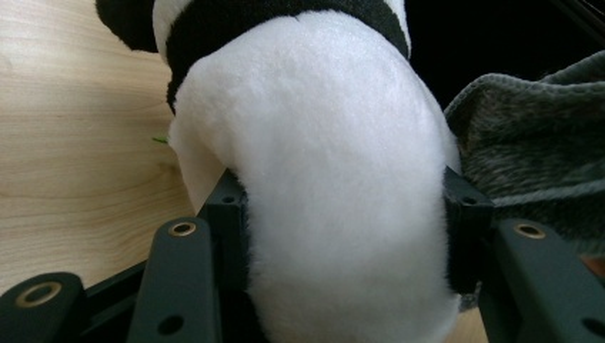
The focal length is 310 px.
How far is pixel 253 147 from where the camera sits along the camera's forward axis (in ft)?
0.261

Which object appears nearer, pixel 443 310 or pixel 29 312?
pixel 29 312

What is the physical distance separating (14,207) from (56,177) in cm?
2.4

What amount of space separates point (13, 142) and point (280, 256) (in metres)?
0.176

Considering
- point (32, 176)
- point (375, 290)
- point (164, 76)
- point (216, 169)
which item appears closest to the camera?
point (375, 290)

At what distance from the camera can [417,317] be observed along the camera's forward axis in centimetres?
7.8

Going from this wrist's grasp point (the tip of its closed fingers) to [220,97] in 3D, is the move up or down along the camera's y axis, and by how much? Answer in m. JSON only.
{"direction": "up", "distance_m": 0.027}

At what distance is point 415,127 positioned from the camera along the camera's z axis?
0.267ft

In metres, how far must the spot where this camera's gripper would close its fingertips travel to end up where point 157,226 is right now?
0.123

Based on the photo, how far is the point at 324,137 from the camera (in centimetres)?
7.7

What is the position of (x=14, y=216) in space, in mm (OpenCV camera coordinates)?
(-136, 21, 145)

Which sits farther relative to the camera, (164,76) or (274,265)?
(164,76)

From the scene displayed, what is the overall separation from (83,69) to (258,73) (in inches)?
8.06

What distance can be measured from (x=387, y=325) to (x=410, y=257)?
0.018m

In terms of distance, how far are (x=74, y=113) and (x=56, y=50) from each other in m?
0.058

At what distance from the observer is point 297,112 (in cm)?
7.9

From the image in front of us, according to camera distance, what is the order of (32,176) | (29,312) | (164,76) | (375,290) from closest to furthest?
(29,312) → (375,290) → (32,176) → (164,76)

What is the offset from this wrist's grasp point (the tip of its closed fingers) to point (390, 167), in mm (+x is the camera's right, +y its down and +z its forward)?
(12, -8, -36)

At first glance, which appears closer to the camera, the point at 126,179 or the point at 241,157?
the point at 241,157

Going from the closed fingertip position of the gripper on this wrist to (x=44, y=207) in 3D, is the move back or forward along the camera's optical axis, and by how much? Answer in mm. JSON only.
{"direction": "forward", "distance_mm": 41}

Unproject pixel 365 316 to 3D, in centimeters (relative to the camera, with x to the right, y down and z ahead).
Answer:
(1.6, 3.6, 7.6)

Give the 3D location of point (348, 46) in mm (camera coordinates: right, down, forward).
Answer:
(13, -34, 84)

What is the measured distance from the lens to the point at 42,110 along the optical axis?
18.3cm

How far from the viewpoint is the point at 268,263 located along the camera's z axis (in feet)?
0.256

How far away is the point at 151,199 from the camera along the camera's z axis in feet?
0.635

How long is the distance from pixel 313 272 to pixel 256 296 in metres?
0.017

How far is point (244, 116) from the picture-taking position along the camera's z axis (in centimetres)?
8.0
